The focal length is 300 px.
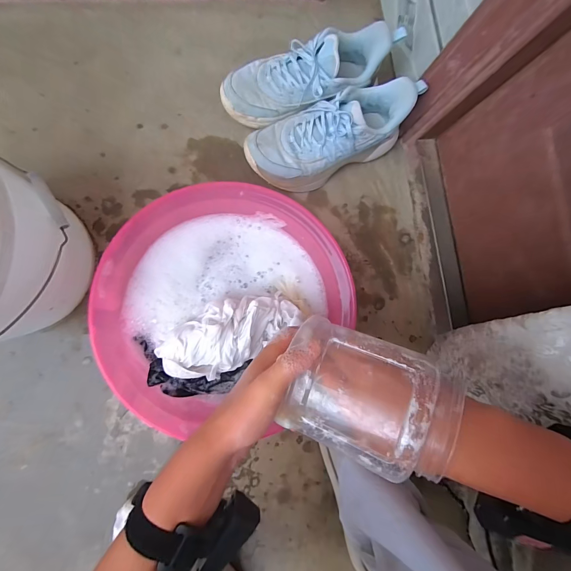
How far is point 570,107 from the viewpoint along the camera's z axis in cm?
33.9

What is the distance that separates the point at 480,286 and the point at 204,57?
624mm

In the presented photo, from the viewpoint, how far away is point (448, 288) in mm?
539

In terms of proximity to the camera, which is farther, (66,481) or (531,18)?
(66,481)

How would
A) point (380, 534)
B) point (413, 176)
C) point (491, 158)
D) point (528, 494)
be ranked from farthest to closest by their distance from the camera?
point (413, 176) > point (491, 158) > point (380, 534) > point (528, 494)

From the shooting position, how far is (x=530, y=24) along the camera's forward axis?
12.96 inches

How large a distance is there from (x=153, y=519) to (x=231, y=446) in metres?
0.078

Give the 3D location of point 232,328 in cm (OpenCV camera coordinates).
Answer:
(-7.0, 5.7, 40.3)

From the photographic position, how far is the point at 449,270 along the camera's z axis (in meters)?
0.538

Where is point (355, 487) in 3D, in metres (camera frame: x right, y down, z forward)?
(0.087, 0.251, 0.377)

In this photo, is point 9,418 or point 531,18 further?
point 9,418

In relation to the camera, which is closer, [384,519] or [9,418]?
[384,519]

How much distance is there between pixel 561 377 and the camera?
0.290 meters

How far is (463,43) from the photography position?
40.7cm

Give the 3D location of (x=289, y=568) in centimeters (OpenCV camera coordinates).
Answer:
(0.7, 47.8, 51.2)

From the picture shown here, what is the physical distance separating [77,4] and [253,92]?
1.018ft

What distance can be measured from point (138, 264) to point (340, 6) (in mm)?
602

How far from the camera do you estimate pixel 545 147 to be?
0.371 meters

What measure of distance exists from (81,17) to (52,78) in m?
0.104

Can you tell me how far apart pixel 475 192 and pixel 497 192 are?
0.041 metres

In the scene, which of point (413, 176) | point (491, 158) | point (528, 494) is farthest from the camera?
point (413, 176)

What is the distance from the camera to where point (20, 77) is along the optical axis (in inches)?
18.91

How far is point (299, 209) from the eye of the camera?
439mm
